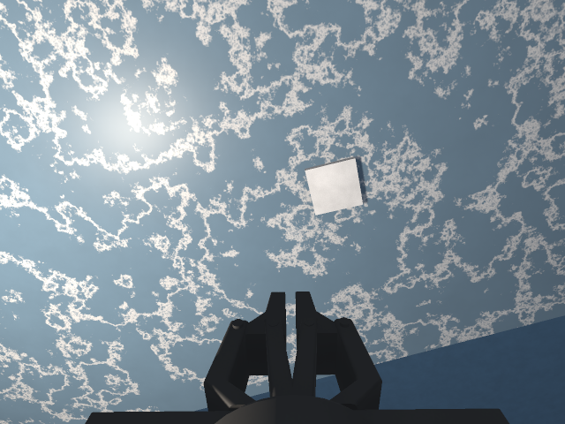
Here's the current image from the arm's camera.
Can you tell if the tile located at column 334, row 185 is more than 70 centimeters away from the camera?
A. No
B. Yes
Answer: A. No
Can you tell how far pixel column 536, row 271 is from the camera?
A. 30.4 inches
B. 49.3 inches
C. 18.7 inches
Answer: C. 18.7 inches
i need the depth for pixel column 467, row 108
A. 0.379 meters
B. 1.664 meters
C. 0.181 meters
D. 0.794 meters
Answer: A. 0.379 meters
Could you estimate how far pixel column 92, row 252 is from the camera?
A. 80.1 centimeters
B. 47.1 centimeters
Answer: B. 47.1 centimeters
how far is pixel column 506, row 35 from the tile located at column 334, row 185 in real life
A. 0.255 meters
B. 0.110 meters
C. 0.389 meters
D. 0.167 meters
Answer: A. 0.255 meters
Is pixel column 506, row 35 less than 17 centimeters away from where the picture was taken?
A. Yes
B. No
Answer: B. No
